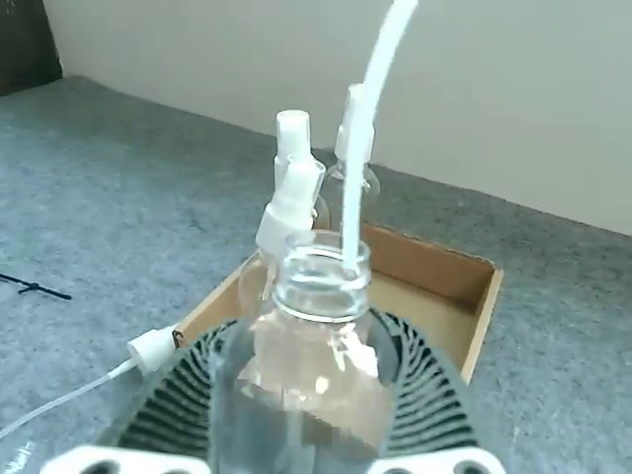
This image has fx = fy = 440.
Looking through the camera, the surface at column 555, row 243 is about 0.397 m away.
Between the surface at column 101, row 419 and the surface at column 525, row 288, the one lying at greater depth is the surface at column 525, row 288.
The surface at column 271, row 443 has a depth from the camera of 0.090 m.
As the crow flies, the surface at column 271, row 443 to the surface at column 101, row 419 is 0.203 m.
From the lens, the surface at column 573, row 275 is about 0.364 m away.
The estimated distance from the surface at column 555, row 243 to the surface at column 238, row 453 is 0.380 m.
